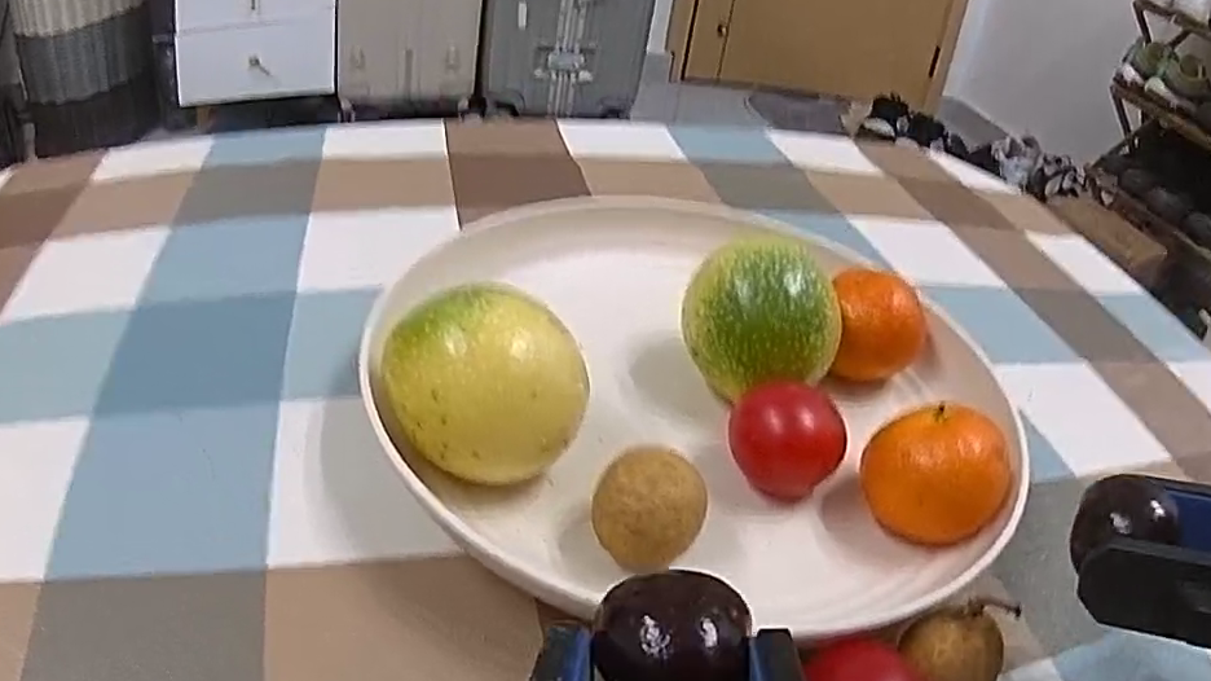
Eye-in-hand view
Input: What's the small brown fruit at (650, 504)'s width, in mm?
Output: 28
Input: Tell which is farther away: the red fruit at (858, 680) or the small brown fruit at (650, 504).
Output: small brown fruit
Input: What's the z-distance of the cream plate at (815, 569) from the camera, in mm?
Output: 203
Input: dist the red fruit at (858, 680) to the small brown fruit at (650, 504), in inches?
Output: 2.4
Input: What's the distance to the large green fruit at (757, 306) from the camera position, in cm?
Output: 22.1
